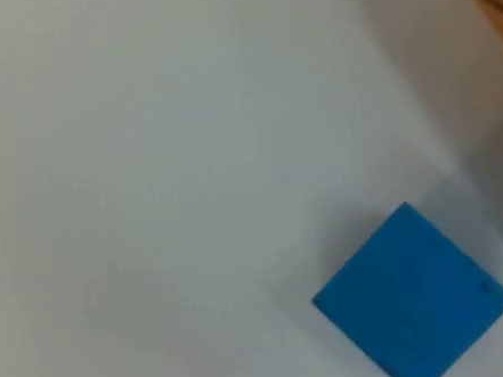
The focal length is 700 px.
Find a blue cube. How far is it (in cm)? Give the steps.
Location: (411, 298)
Edges: (359, 250), (466, 350)
Size in the image = √((466 − 359)² + (350 − 250)²) = 146 px
Physical size ≈ 4.8 cm
Depth = focal length × physical size ÷ size in the image = 700 × 4.8 ÷ 146 = 23.0 cm
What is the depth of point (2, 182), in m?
0.330
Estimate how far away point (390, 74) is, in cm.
29.3
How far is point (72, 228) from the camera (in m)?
0.321
